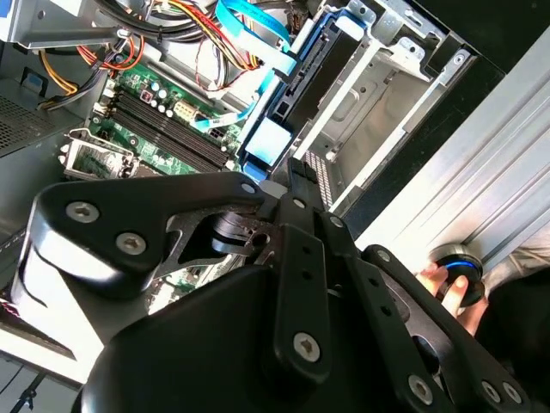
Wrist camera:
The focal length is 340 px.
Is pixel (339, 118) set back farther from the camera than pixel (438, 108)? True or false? true
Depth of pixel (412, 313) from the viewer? approx. 10.5 centimeters
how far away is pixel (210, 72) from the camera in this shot approx. 34.7 centimeters
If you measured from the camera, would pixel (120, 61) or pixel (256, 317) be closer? pixel (256, 317)
